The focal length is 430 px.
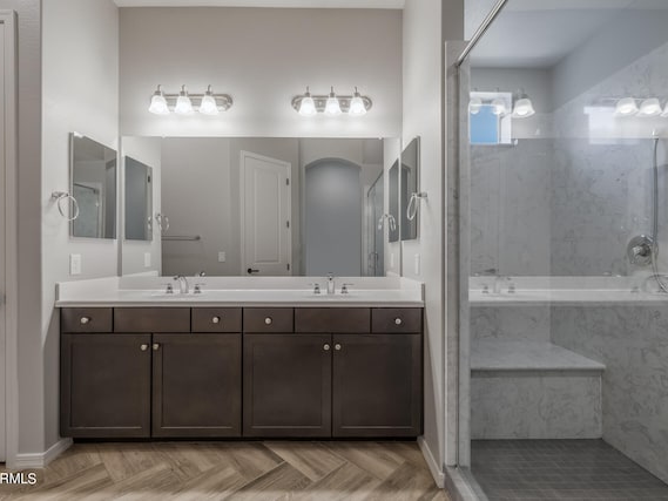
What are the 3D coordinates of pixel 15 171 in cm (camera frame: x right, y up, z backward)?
(-164, 40, -222)

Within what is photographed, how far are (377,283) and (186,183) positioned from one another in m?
1.52

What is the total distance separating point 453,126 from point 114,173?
2.24m

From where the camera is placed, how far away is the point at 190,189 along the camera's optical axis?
120 inches

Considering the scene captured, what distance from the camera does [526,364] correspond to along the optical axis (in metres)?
2.33

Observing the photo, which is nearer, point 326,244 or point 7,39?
point 7,39

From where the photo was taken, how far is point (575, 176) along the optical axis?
2.30m

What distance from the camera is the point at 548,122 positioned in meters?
2.51

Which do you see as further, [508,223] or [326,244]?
[326,244]

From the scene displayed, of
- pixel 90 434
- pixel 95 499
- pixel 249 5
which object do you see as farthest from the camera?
pixel 249 5

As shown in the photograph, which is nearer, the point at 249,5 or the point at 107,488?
the point at 107,488

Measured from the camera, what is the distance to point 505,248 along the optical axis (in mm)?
2502

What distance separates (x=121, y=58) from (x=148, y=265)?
4.74ft

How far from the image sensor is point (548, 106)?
2510 mm

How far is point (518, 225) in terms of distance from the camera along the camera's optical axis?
253 centimetres

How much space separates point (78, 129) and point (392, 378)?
2.33 metres

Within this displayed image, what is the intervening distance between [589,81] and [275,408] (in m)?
2.42

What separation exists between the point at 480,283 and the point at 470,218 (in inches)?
15.8

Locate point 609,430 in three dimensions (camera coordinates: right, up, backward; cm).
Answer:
(127, -83, -202)

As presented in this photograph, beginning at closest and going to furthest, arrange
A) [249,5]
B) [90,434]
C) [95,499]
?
[95,499] < [90,434] < [249,5]

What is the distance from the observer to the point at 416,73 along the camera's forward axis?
104 inches

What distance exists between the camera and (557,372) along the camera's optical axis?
2238 millimetres

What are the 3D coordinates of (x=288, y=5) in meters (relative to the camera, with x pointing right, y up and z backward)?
(-0.31, 1.68, -2.97)
